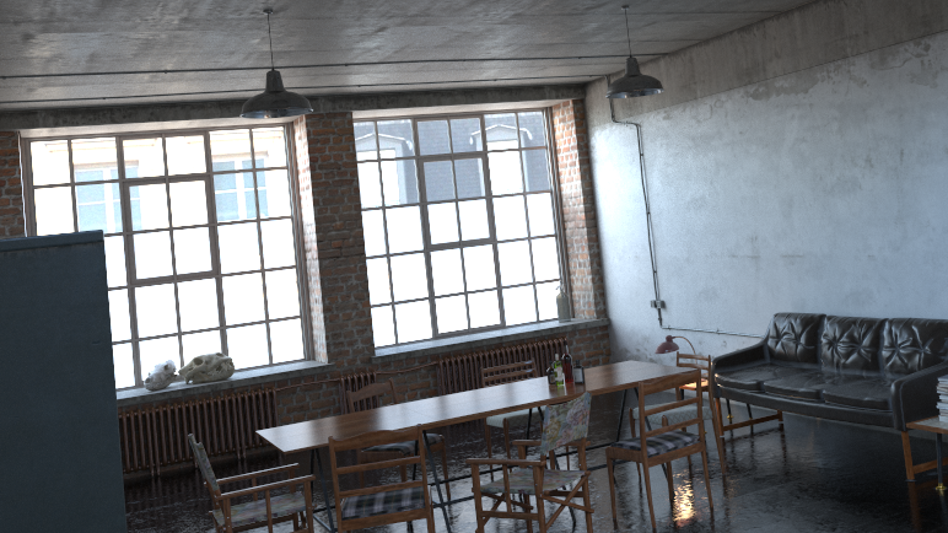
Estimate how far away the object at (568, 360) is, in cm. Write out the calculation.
Endpoints: (565, 338), (570, 382)
Physical span ~ 34.8 cm
Apparent span = sqrt((570 - 565)**2 + (382 - 338)**2) = 44 px
Focal length ~ 1090 px
Depth = focal length * physical span / apparent span = 1090 * 34.8 / 44 = 862.1 cm
